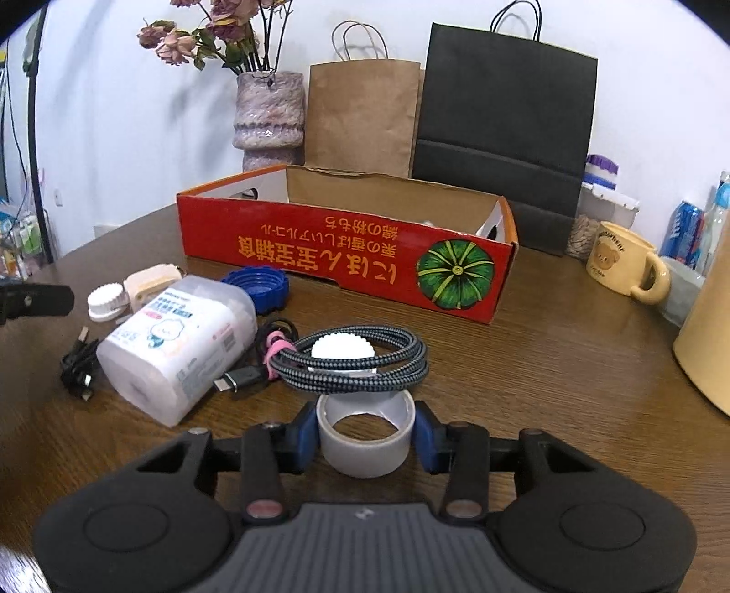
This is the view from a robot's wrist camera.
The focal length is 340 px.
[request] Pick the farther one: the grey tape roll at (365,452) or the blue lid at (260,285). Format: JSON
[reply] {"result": "blue lid"}
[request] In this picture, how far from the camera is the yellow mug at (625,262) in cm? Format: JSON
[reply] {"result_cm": 34.4}
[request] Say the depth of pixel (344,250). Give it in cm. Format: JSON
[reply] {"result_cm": 26.9}
